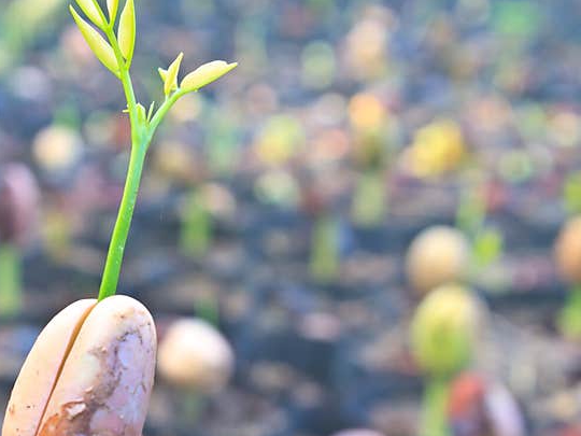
the seedling at <93, 333> distance from viewpoint (inches) = 7.6
the green sprout at <142, 129> z distance from camera (inches) = 7.0
depth of the large brown seed at <37, 398> (inches) = 7.7
